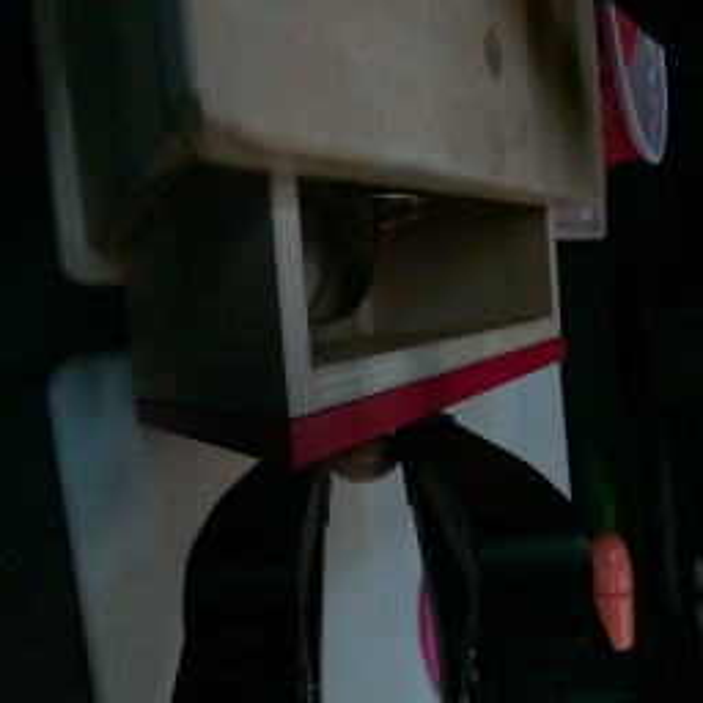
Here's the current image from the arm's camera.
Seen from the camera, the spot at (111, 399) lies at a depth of 140 millimeters.
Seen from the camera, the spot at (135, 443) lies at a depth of 145 millimeters.
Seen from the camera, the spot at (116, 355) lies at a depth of 142 millimeters.
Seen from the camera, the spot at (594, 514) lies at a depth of 360 millimeters.
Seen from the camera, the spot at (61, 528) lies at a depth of 133 millimeters.
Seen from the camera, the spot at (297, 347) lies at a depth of 79 millimeters.
